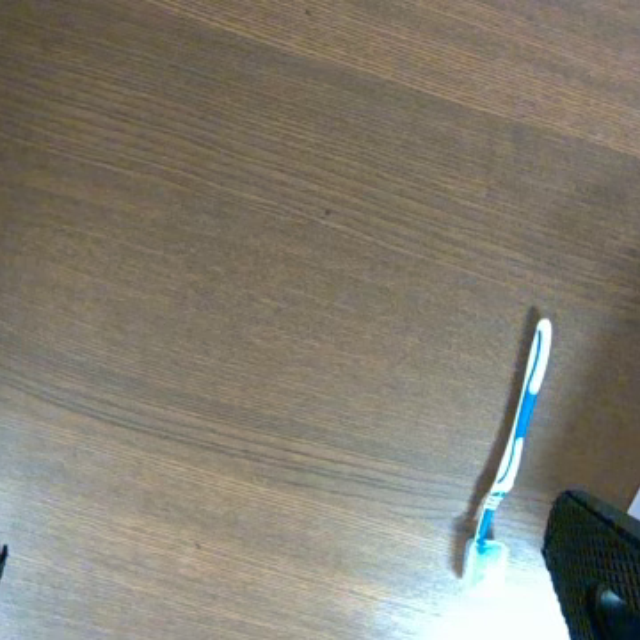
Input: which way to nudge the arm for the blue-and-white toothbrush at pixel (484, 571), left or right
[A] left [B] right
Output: B
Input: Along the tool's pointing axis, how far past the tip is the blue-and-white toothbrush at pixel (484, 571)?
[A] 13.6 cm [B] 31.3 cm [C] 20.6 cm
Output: C
